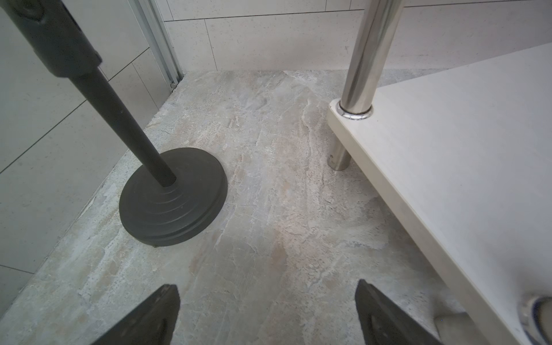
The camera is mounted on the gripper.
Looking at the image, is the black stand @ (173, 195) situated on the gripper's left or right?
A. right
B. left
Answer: B
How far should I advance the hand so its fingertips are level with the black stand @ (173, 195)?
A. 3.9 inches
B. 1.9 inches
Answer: A
